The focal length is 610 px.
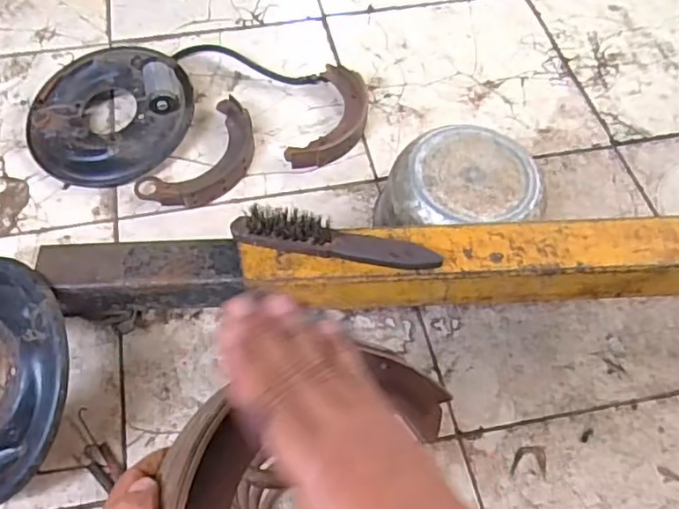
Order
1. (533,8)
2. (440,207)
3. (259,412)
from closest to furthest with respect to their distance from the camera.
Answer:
(259,412) → (440,207) → (533,8)

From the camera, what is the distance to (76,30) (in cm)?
109.2

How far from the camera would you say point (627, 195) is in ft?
3.175

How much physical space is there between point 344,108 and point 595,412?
588 mm

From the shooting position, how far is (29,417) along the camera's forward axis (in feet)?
2.086

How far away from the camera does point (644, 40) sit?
1130mm

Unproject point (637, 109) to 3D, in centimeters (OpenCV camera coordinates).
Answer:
(48.9, -23.9, 104.3)

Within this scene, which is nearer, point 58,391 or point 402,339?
point 58,391

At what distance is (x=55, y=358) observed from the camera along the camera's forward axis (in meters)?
0.611

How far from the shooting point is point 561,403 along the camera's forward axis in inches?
31.12

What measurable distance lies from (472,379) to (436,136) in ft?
1.075

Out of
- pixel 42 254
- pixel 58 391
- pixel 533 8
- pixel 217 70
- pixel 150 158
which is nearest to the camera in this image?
pixel 58 391

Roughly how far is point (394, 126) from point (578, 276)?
1.382 ft

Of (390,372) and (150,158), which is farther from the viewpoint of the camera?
(150,158)

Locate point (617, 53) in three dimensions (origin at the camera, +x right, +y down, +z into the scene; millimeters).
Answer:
(490, -356, 1115)

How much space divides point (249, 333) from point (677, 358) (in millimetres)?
729

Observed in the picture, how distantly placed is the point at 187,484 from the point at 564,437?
1.985 ft

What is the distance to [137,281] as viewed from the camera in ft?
2.170

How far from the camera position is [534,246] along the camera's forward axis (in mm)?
709

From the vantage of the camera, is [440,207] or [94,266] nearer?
[94,266]

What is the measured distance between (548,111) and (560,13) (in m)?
0.252

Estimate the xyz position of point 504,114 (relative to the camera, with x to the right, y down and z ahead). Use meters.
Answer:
(0.272, -0.232, 1.035)

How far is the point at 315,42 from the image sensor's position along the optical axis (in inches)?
43.67
